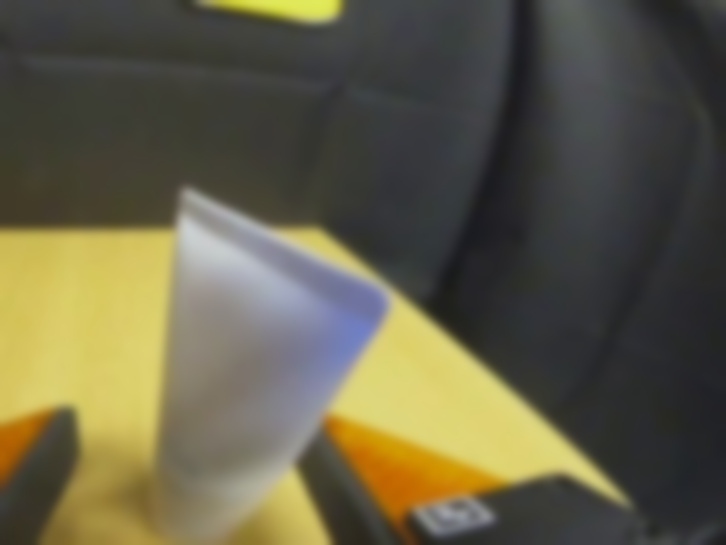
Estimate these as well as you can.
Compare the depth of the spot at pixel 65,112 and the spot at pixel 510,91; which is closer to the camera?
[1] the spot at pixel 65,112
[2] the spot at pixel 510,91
[1] the spot at pixel 65,112
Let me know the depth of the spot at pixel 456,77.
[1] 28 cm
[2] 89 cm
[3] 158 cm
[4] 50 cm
[4] 50 cm
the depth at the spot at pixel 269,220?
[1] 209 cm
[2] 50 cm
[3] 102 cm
[2] 50 cm
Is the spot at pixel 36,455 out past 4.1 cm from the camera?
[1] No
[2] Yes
[2] Yes
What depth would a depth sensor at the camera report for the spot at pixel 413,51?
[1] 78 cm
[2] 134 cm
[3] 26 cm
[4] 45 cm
[4] 45 cm
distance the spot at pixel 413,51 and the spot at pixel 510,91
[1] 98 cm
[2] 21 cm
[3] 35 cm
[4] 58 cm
[2] 21 cm
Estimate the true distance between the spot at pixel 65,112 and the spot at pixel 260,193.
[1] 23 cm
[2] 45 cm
[1] 23 cm
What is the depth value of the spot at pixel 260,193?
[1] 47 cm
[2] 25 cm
[1] 47 cm
